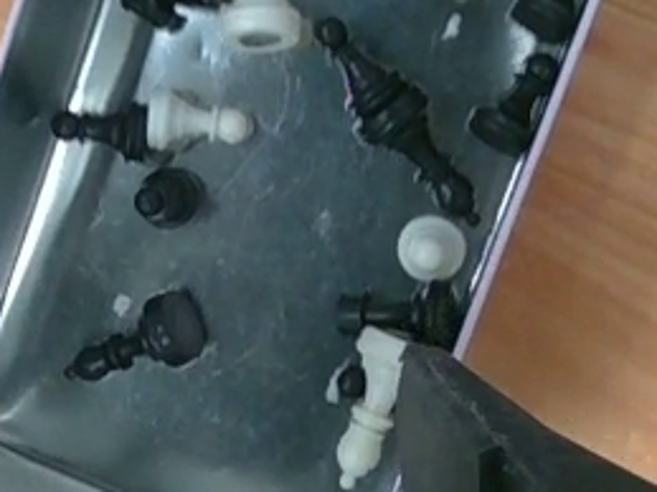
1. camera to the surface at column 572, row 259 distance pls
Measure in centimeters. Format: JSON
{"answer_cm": 27.0}
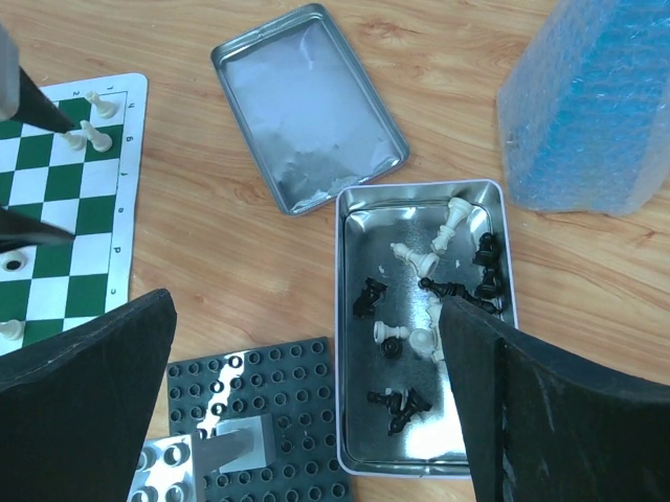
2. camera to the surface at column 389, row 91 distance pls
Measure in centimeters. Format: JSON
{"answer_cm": 39.9}
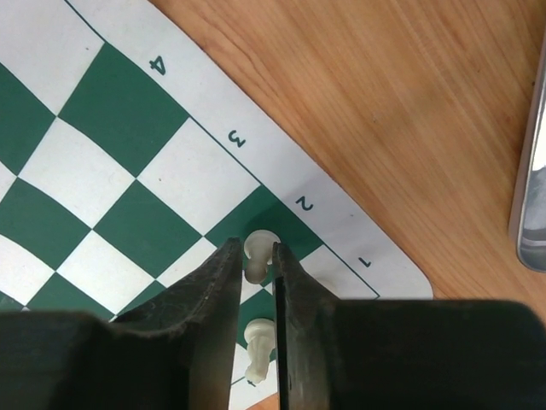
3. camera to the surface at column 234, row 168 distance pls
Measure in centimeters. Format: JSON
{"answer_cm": 14.4}
